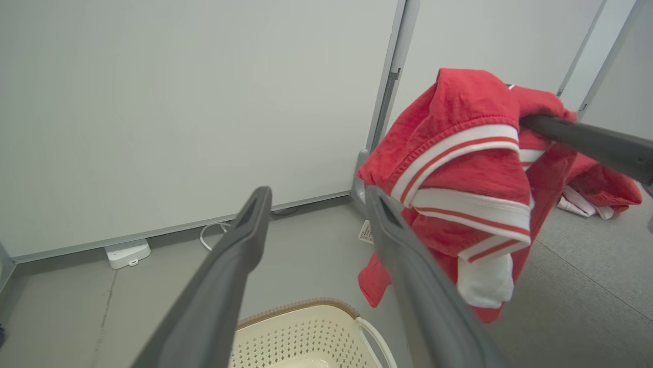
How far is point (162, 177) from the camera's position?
0.585m

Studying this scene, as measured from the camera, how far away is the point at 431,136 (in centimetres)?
16.8

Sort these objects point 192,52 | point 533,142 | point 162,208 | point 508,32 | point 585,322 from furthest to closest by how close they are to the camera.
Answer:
1. point 508,32
2. point 162,208
3. point 192,52
4. point 585,322
5. point 533,142

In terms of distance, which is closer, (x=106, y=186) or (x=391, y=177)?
(x=391, y=177)

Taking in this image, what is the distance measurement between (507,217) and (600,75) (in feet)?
5.023

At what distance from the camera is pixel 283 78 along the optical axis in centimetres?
60.2

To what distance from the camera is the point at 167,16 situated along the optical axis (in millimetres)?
444

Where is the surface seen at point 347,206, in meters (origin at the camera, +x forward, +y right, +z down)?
(0.964, 0.082, 0.117)

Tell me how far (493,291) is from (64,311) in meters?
0.794

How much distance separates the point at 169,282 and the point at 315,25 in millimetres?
714

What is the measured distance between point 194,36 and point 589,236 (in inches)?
30.07

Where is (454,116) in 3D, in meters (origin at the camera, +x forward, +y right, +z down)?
(0.158, 0.083, -0.038)

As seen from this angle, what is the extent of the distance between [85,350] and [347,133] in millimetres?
788

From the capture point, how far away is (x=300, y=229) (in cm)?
82.6

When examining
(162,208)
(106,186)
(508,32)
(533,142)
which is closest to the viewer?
(533,142)

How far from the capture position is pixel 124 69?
45.3cm

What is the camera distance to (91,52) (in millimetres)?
418

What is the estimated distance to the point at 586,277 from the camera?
31.6 cm

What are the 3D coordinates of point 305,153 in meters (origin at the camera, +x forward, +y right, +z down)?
(0.742, -0.060, -0.070)

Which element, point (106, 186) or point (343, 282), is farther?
point (343, 282)

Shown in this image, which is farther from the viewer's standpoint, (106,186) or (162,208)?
(162,208)

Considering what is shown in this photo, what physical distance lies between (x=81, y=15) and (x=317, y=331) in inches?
27.27

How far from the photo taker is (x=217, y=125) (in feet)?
1.920
